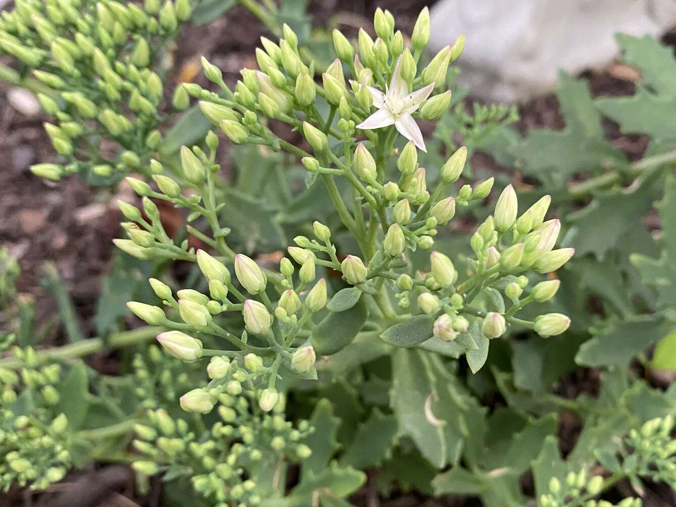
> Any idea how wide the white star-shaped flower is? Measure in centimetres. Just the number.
1.7
